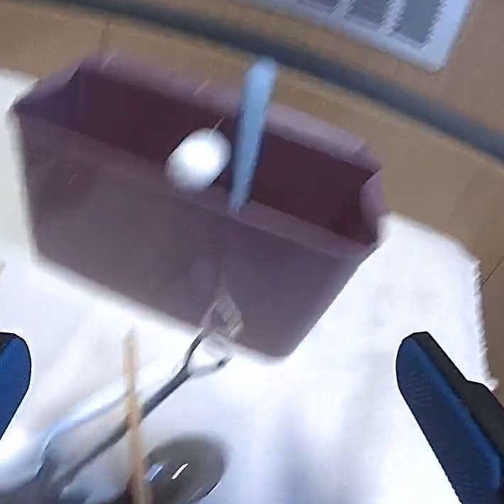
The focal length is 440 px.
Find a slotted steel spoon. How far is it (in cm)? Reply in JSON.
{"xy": [178, 475], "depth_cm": 17.5}
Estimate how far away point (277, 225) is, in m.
0.179
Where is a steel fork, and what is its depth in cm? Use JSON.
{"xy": [176, 380], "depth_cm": 22.3}
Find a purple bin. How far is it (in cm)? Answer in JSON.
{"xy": [188, 251], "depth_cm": 20.7}
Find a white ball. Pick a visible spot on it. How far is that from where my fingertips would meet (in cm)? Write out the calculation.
Where the fingertips would meet: at (218, 328), depth ~ 12.9 cm
White ball: at (199, 161), depth ~ 18.5 cm
Forward = object depth - fingertip depth = 18.5 - 12.9 = 5.6 cm
Right of the fingertips ~ -0.8 cm
Down from the fingertips ~ -5.6 cm
Distance = sqrt(forward**2 + right**2 + down**2) = sqrt(5.6**2 + (-0.8)**2 + (-5.6)**2) = 8.0 cm
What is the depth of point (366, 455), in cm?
20.0
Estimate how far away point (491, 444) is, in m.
0.059
